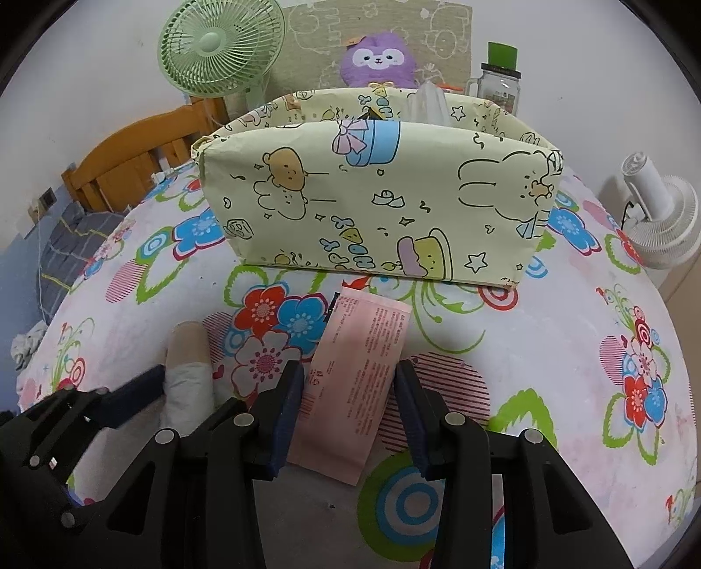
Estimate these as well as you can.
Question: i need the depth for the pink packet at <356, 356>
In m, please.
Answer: 0.120 m.

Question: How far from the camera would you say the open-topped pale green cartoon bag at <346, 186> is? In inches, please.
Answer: 4.6 in.

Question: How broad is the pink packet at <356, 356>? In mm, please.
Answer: 37 mm.

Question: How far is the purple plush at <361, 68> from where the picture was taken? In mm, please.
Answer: 332 mm.

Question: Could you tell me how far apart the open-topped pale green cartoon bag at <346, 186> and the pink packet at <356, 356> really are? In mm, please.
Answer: 78 mm.

